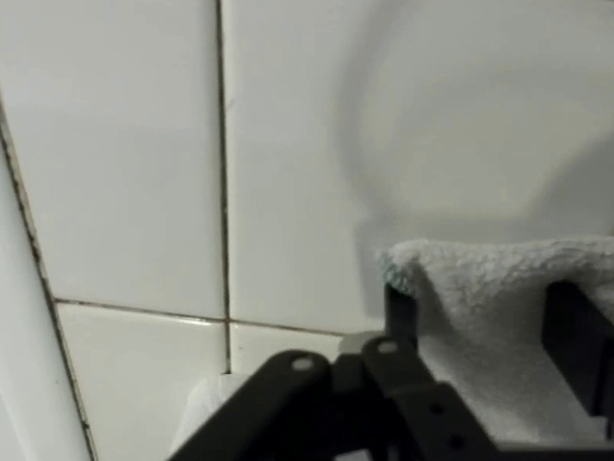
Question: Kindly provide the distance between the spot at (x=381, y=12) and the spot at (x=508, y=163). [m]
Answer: 0.049 m

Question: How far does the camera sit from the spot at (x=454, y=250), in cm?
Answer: 15.3 cm

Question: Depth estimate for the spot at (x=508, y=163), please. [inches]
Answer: 5.6 in

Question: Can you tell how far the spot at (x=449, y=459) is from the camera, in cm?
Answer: 8.1 cm

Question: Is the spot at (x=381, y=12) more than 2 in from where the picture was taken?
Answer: yes

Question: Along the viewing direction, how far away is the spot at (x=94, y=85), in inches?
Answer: 5.9 in

